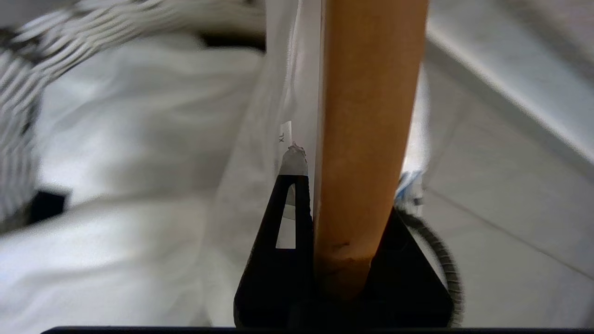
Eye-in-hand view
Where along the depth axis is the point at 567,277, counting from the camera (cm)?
approx. 78.7 cm
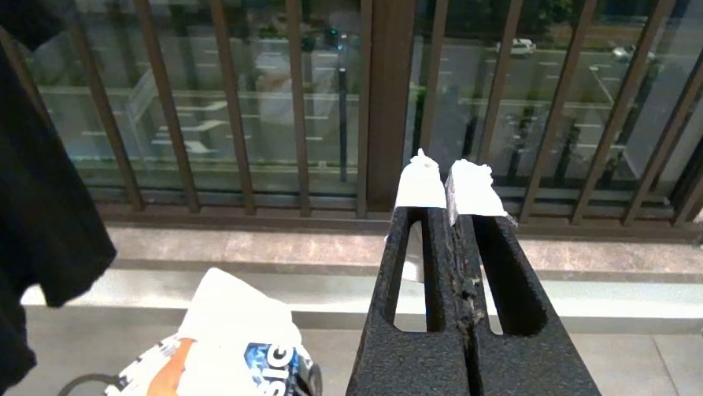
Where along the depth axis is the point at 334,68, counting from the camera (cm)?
approx. 95.2 cm
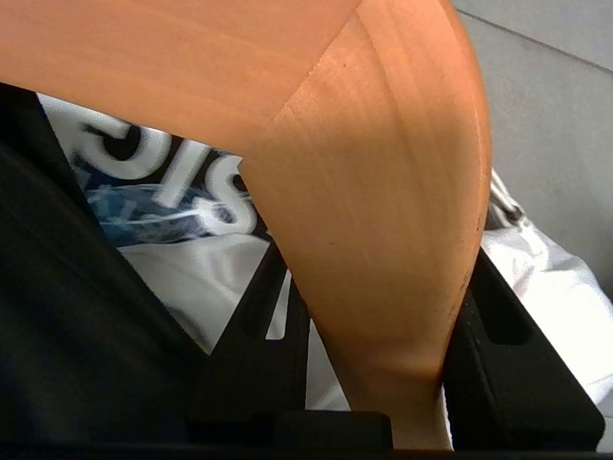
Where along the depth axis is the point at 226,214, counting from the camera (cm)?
approx. 25.8 cm
